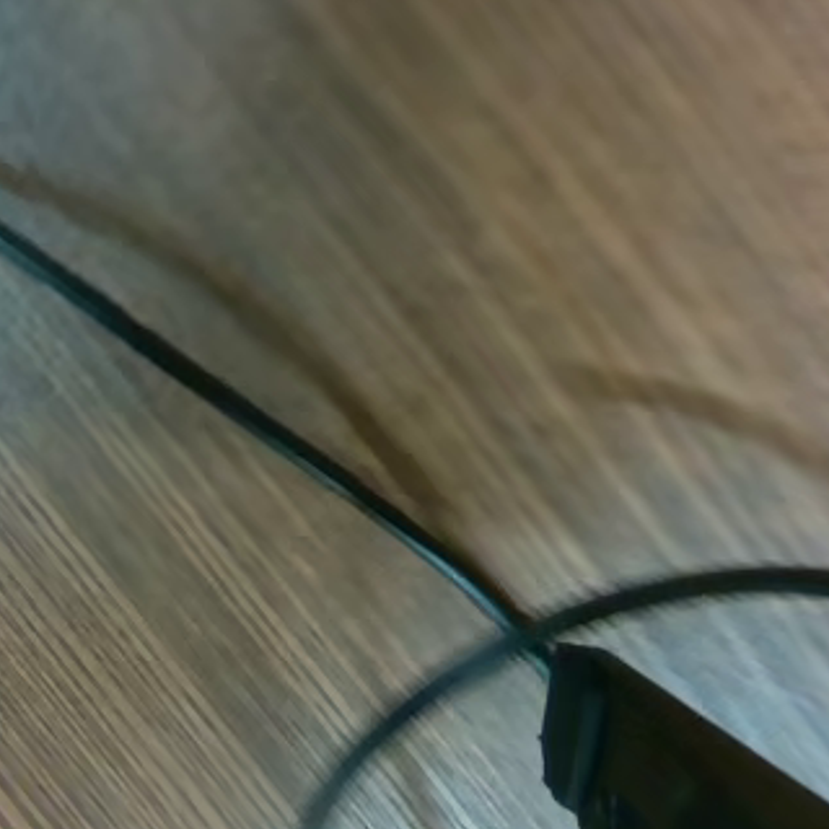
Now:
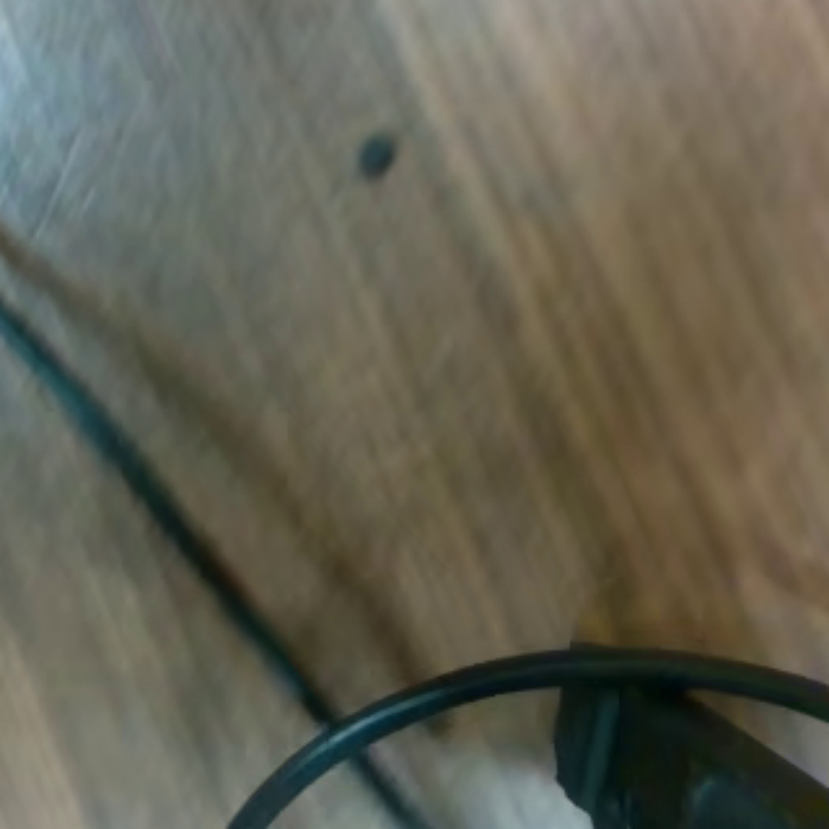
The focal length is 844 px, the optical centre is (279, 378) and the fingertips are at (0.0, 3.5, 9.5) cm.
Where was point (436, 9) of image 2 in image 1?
out of view
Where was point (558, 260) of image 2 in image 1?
out of view
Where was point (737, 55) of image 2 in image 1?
out of view
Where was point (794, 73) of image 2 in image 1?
out of view
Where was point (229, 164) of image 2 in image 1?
out of view
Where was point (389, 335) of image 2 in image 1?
[221, 82]
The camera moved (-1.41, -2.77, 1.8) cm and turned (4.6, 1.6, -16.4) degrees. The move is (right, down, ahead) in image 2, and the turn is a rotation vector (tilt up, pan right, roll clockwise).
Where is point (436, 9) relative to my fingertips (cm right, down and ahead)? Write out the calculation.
Same point in image 1: out of view, so can't triangulate
Depth by eye ≈ 9.9 cm
Right of the camera = (x − centre x) × depth ÷ focal length = (436 − 279) × 9.9 ÷ 844 = 1.8 cm
Down from the camera = (y − centre y) × depth ÷ focal length = (9 − 378) × 9.9 ÷ 844 = -4.3 cm
Offset = (right, down, depth) − fingertips = (1.8, -4.3, 9.9) − (0.0, 3.5, 9.5) = (1.8, -7.8, 0.4) cm
Between the fingers? no
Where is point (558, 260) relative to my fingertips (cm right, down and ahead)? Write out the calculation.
Same point in image 1: out of view, so can't triangulate
Depth by eye ≈ 9.7 cm
Right of the camera = (x − centre x) × depth ÷ focal length = (558 − 279) × 9.7 ÷ 844 = 3.2 cm
Down from the camera = (y − centre y) × depth ÷ focal length = (260 − 378) × 9.7 ÷ 844 = -1.4 cm
Offset = (right, down, depth) − fingertips = (3.2, -1.4, 9.7) − (0.0, 3.5, 9.5) = (3.2, -4.9, 0.2) cm
Between the fingers? no
